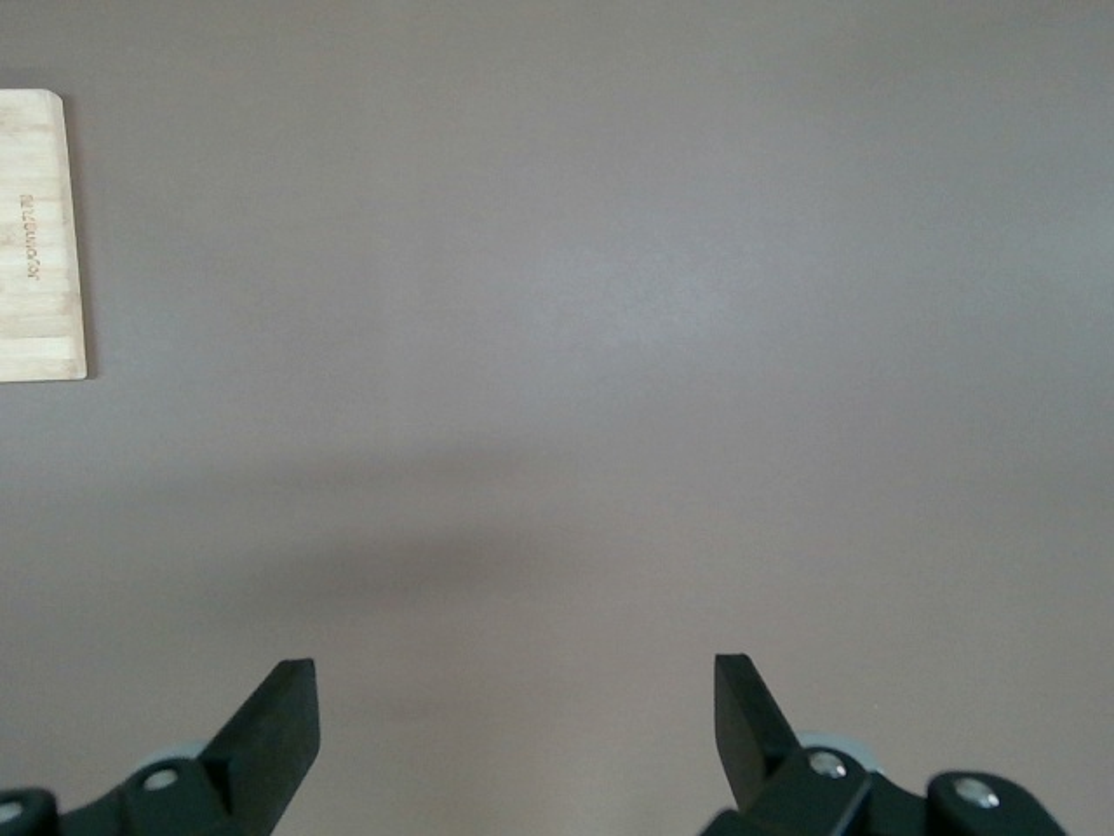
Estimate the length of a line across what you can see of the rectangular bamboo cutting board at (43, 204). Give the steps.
Actual span ≈ 23.8 cm
Edge pixels: (43, 91), (43, 378)
Apparent span = 378 - 91 = 287 px
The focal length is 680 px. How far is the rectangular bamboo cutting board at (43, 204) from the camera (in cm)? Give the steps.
Depth = focal length · actual span / apparent span = 680 · 23.8 / 287 = 56.4 cm
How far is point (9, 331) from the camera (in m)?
0.57
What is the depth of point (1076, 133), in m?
0.59
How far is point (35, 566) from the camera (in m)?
0.59
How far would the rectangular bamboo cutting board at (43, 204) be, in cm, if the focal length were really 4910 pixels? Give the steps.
Depth = focal length · actual span / apparent span = 4910 · 23.8 / 287 = 407.2 cm
